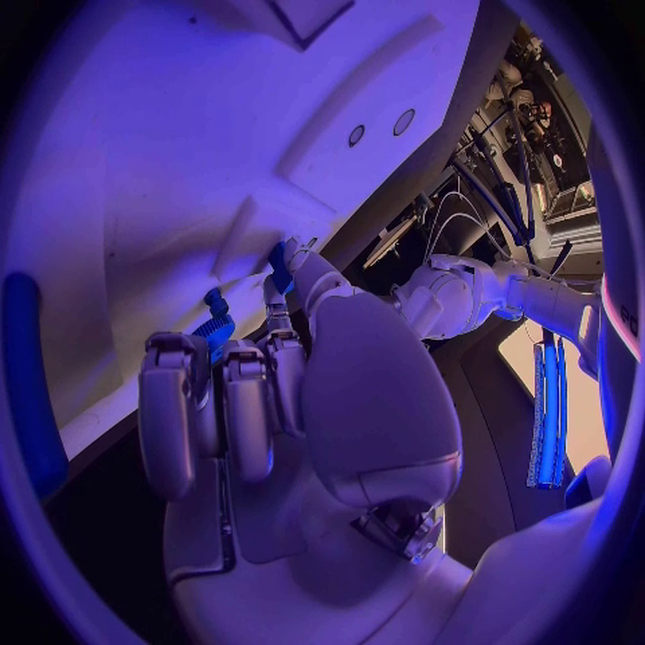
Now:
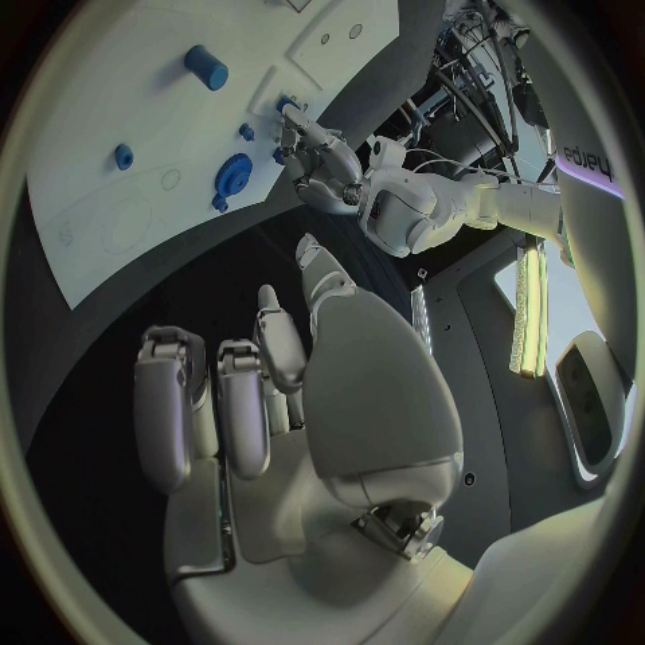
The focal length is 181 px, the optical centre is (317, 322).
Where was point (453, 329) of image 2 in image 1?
[459, 408]
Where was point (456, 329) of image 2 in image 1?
[461, 408]
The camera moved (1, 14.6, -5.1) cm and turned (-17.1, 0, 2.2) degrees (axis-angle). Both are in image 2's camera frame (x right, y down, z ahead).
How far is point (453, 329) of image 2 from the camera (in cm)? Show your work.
Same point in image 1: (459, 408)
Lens distortion: too large to triangulate
Estimated depth ≈ 180.4 cm
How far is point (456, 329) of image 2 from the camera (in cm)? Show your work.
Same point in image 1: (461, 408)
Lens distortion: too large to triangulate
Estimated depth ≈ 177.2 cm
